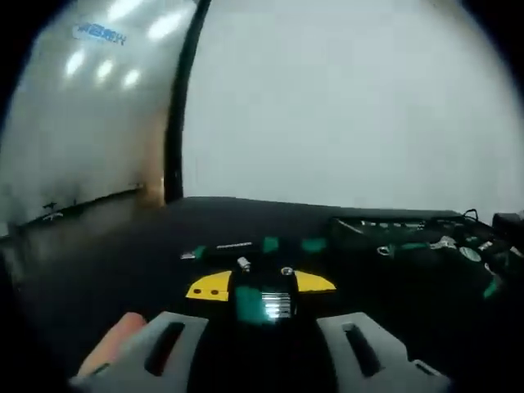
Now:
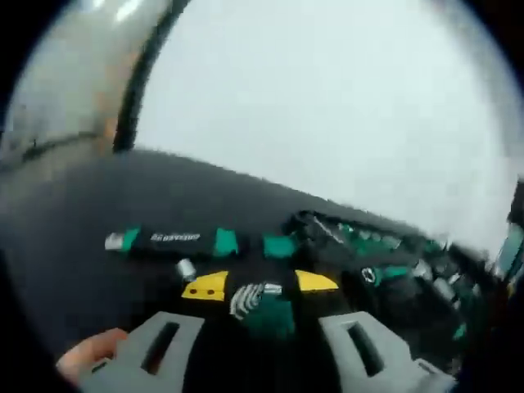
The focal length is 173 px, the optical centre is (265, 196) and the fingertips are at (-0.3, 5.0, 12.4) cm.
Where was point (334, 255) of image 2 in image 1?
[353, 240]
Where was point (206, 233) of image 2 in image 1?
[258, 241]
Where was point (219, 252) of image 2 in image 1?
[265, 252]
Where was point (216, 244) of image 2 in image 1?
[263, 247]
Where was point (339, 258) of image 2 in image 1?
[358, 242]
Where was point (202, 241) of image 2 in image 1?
[254, 246]
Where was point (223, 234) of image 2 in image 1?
[268, 240]
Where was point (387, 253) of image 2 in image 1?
[409, 234]
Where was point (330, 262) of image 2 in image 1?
[349, 248]
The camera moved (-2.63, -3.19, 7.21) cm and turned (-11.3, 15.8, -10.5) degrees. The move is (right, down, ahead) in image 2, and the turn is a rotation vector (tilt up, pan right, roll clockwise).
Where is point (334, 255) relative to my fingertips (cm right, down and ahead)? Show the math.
In image 1: (353, 240)
Lens distortion: too large to triangulate
Depth by eye ≈ 17.0 cm
Right of the camera ≈ 7.5 cm
Down from the camera ≈ 6.4 cm
From the fingertips = (right, down, depth) − fingertips = (7.5, 6.4, 17.0) − (-0.3, 5.0, 12.4) = (7.8, 1.4, 4.6) cm
Between the fingers? no
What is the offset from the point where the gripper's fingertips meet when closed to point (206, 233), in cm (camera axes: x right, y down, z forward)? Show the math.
In image 1: (258, 241)
Lens distortion: small
Without the rotation = (258, 241) rotated by (11.3, -15.8, 10.5) degrees = (204, 201)
Parallax in y = 201 − 233 = -32 px
Pixels from centre = 201 − 196 = 5 px
Depth = (focal length × move down − pixels from centre × move ahead) / parallax = (173 × (-3.19) − 5 × 7.21) / (-32) = (-551.87 − 36.05) / (-32) = -587.92 / (-32) = 18.4 cm
Right of the camera ≈ -6.6 cm
Down from the camera ≈ 4.2 cm
From the fingertips = (right, down, depth) − fingertips = (-6.6, 4.2, 18.4) − (-0.3, 5.0, 12.4) = (-6.3, -0.8, 6.0) cm
Between the fingers? no
